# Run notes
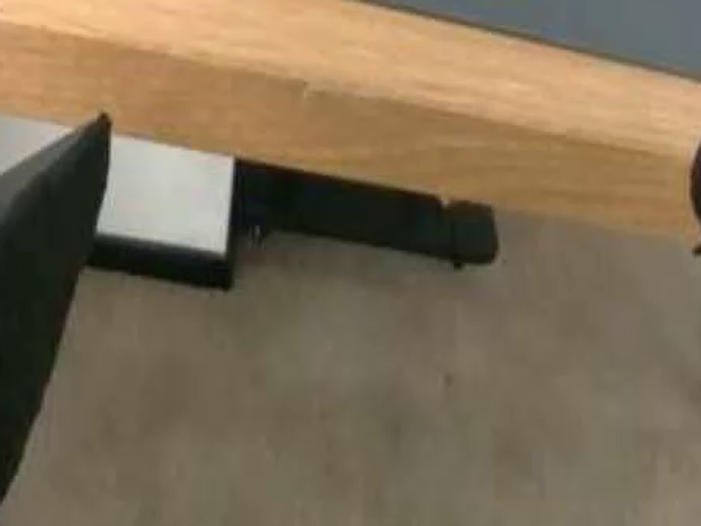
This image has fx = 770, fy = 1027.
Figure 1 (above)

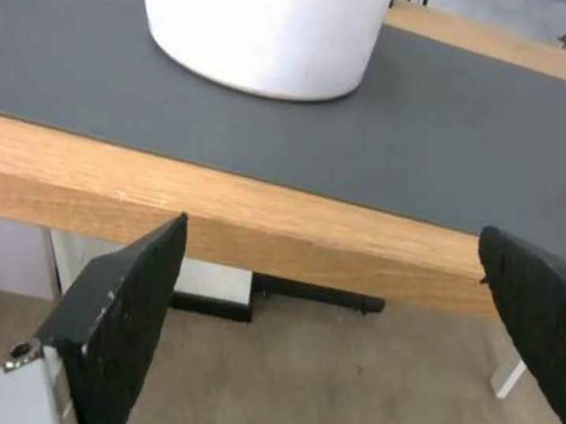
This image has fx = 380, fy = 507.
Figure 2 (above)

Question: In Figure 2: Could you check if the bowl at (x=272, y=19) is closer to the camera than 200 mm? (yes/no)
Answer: no

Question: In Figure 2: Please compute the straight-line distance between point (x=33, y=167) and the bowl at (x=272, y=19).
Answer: roughly 154 mm

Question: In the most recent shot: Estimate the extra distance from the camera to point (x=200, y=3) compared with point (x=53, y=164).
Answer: roughly 64 mm

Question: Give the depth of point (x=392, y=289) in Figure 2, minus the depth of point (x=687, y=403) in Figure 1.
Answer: -1021 mm

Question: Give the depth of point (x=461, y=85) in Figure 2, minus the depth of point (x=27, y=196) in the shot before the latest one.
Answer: 326 mm

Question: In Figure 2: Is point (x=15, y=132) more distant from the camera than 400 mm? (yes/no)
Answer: no

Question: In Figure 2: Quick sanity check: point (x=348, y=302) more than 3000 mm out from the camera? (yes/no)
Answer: no

